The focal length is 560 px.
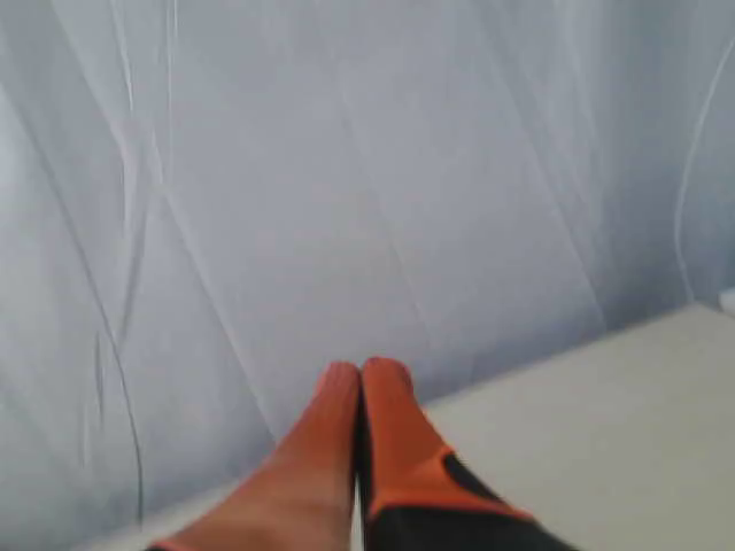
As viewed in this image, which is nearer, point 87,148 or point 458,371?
point 87,148

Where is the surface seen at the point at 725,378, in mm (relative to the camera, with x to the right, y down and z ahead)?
(345, 123, 549)

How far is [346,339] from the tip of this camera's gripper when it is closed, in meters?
0.592

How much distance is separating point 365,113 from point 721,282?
1.625 ft

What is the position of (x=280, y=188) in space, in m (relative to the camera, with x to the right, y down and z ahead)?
(-0.098, -0.071, 0.652)

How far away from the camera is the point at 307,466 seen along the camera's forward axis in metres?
0.077

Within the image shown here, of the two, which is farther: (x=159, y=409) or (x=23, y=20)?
(x=159, y=409)

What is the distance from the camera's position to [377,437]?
8.6 cm

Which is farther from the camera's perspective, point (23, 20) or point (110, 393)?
point (110, 393)

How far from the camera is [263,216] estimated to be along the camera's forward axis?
0.658m

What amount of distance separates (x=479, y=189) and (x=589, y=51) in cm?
19.5

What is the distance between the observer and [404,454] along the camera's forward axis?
8.1 cm

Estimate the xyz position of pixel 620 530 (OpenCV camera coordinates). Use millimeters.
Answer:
(189, 208, 424)

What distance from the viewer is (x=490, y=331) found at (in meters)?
0.721

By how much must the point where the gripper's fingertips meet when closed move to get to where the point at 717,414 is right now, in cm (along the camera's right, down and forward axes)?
(31.0, 11.4, 38.4)

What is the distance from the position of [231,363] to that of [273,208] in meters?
0.199

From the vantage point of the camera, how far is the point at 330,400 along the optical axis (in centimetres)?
9.7

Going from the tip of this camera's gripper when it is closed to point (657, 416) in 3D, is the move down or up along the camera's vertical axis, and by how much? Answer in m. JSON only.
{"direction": "down", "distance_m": 0.123}

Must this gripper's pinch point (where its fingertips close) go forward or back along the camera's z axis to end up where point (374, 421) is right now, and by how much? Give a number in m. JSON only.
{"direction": "back", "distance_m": 0.029}

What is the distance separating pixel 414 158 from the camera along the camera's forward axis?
2.158ft

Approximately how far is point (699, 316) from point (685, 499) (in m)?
0.320

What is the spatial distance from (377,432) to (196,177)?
59.8cm

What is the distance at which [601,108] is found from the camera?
66.2cm

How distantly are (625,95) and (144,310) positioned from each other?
61.5 centimetres

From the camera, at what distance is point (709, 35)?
65.0cm
